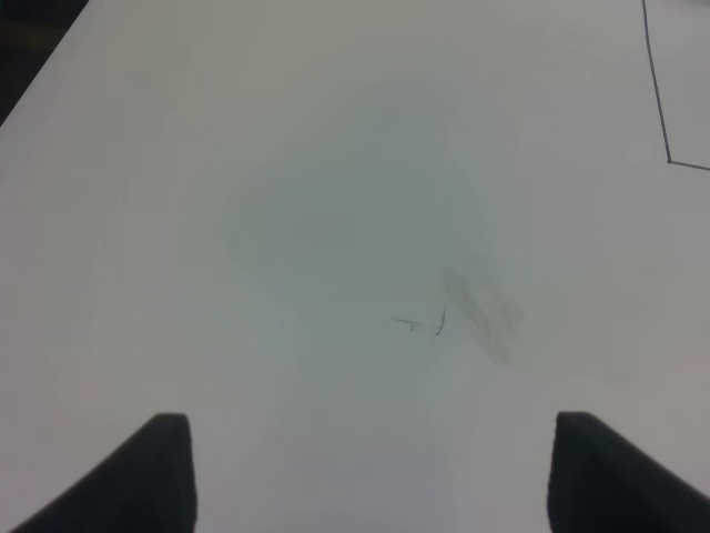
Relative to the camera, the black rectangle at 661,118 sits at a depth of 45 centimeters.
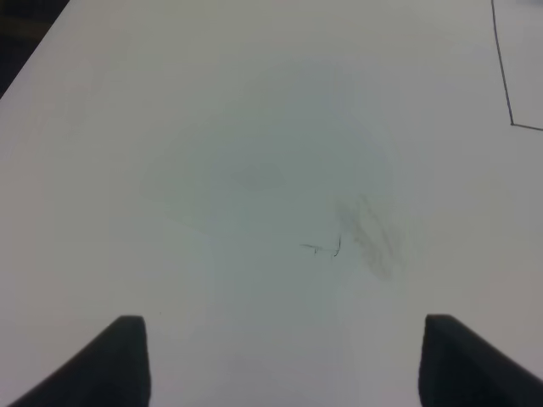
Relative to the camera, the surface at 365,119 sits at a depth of 42 centimeters.
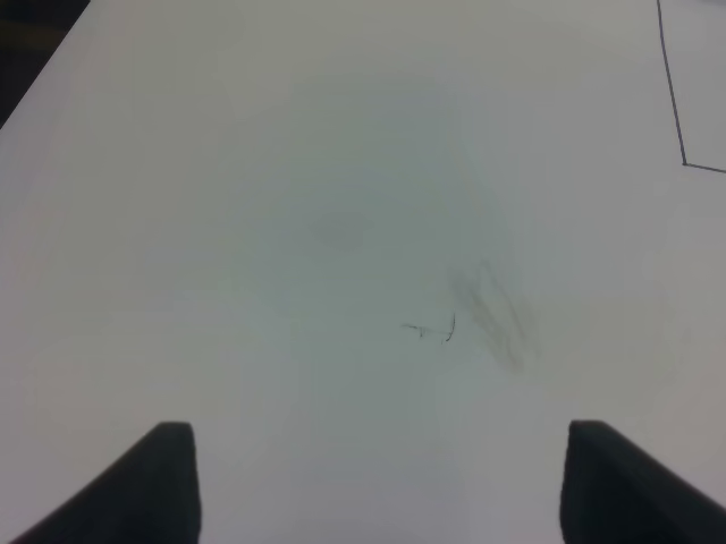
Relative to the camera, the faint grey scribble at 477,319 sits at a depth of 35 centimeters.
